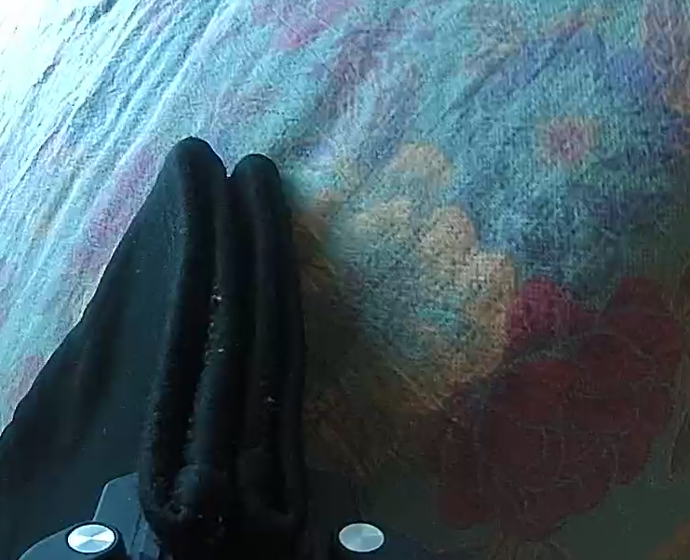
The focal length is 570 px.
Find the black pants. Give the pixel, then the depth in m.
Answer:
(219, 353), 0.113 m

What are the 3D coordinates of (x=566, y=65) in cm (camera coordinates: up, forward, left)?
(5.0, 12.3, -5.5)

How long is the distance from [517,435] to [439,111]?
0.08 m

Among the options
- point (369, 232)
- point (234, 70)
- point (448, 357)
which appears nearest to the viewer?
point (448, 357)

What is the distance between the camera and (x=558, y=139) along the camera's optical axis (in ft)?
0.39

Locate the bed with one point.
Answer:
[601,55]

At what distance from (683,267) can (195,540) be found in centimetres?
10.1

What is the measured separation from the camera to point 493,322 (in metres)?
0.12

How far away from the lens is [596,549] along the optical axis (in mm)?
98

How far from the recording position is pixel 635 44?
0.11 metres

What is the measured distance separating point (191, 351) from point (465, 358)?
5.9 cm

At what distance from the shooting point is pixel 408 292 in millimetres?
137

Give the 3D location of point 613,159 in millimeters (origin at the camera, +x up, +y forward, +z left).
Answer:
(25, 110, -58)

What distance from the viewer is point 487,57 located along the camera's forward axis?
13.8cm

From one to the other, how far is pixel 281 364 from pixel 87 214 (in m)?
0.19

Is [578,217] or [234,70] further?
[234,70]

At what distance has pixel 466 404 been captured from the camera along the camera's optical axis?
122 mm

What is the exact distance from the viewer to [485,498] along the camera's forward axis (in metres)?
0.12

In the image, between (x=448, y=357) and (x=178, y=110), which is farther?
(x=178, y=110)
